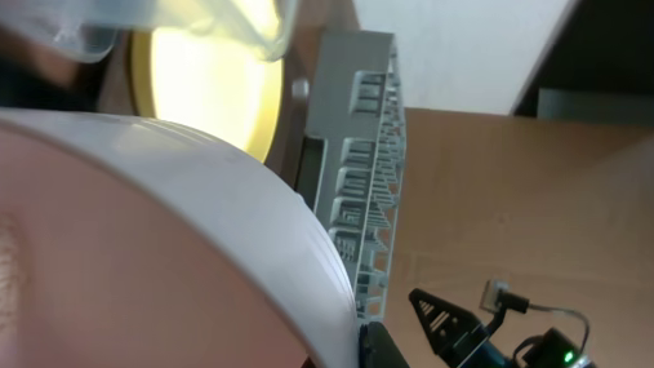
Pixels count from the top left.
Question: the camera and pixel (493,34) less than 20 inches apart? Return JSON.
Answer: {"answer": false}

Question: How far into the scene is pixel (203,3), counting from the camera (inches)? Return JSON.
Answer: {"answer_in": 5.7}

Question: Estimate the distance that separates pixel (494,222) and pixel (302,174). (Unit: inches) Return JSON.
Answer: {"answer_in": 29.4}

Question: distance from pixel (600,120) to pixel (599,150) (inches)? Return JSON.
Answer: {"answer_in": 3.4}

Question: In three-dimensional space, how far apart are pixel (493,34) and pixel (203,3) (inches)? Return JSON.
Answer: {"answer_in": 32.6}

